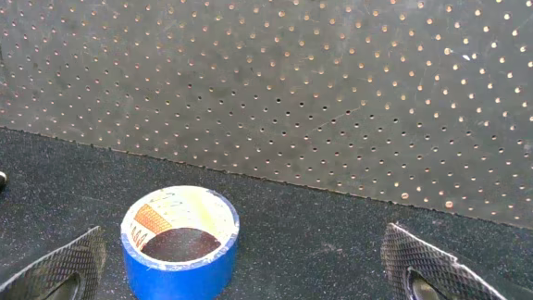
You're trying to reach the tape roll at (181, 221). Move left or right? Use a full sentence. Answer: With the gripper as reference, the tape roll at (181, 221) sits to the left.
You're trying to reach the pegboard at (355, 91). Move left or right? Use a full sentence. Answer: With the gripper as reference, the pegboard at (355, 91) sits to the right.
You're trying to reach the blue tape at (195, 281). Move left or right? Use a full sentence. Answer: With the gripper as reference, the blue tape at (195, 281) sits to the left.
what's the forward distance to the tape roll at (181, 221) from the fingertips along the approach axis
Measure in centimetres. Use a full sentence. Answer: The axial distance from the jaws to the tape roll at (181, 221) is 13.7 centimetres.
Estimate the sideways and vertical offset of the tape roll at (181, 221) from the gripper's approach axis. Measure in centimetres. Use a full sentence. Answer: The in-plane displacement from the gripper axis to the tape roll at (181, 221) amounts to 6.1 centimetres to the left and 13.1 centimetres down.
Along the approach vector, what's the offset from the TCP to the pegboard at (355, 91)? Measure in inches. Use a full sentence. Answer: The approach-axis offset between the TCP and the pegboard at (355, 91) is 9.2 inches.
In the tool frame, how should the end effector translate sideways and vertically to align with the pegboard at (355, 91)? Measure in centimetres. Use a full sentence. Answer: The alignment correction needed for the pegboard at (355, 91) in the tool frame is 11.3 centimetres to the right and 3.6 centimetres down.
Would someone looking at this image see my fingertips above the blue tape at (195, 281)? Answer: Yes.
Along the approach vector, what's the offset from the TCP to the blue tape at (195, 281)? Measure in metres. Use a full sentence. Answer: Along where the gripper points, the separation between its tips and the blue tape at (195, 281) is 0.063 metres.
